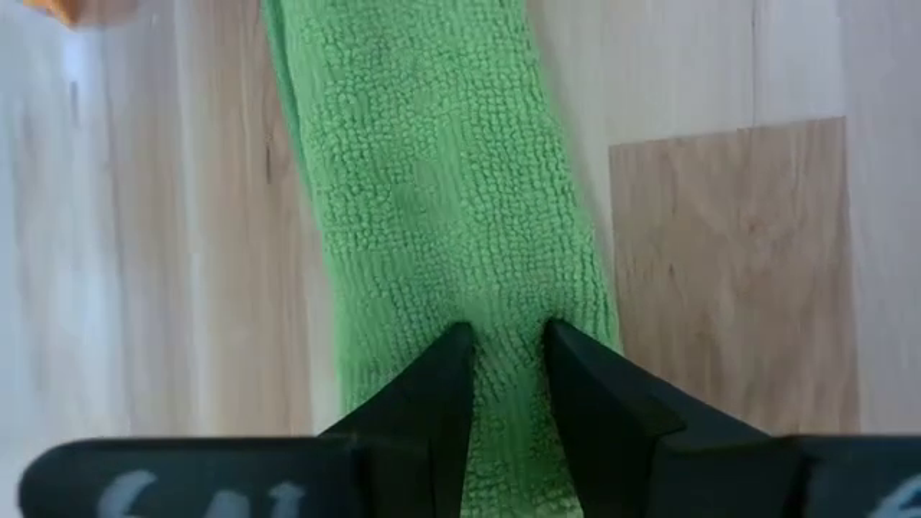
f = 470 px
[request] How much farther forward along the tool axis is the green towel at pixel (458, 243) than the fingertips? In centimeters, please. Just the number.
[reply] 0.8
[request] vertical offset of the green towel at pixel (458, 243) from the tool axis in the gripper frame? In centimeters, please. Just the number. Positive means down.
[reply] -2.2
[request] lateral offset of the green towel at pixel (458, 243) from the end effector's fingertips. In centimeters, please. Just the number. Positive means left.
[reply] 1.2
